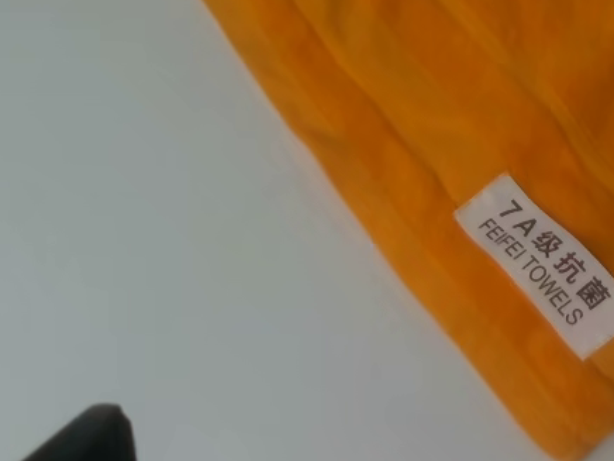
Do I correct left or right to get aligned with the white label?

To grasp the white label, the jaws have to slide right.

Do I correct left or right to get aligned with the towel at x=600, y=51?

To grasp the towel, the jaws have to slide right.

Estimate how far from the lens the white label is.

The distance between the lens and the white label is 34.1 cm.

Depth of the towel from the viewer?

In this image, the depth of the towel is roughly 38.0 cm.

